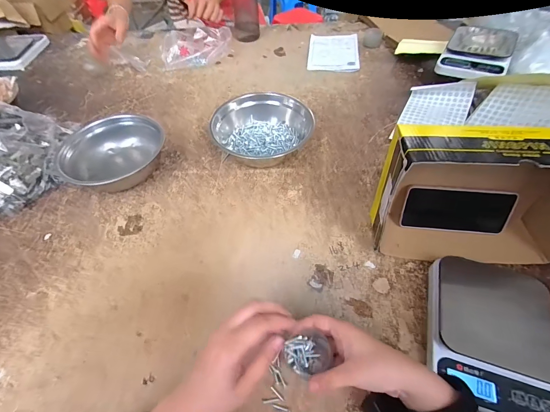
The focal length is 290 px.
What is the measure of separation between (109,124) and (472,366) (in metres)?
0.746

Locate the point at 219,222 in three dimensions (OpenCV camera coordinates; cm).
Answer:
(-10.1, 3.0, 53.0)

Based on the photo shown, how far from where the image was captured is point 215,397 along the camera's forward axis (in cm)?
26.6

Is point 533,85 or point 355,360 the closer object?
point 355,360

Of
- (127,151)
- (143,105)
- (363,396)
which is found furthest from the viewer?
(143,105)

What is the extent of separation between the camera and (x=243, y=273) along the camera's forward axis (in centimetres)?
46.8

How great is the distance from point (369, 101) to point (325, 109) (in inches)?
4.63

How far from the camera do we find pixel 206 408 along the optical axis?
0.266m

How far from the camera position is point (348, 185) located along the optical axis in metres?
0.574

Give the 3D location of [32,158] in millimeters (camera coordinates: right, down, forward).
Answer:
(-478, -94, 571)

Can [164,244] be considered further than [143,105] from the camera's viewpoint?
No

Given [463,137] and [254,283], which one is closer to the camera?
[463,137]

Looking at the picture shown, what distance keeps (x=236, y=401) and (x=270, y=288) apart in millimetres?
189

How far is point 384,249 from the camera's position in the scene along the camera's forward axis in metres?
0.486

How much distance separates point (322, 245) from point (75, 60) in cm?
103.8

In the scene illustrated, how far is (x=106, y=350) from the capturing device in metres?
0.397

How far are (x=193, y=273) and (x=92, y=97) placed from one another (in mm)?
654

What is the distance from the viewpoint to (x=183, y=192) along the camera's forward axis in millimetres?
575

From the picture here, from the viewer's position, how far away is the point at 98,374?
378mm

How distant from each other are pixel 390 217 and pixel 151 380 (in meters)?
0.435

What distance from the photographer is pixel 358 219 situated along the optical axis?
52.4 centimetres

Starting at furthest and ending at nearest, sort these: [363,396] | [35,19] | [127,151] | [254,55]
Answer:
[35,19] → [254,55] → [127,151] → [363,396]

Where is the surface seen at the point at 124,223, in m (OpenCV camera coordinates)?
(-0.277, 0.033, 0.533)
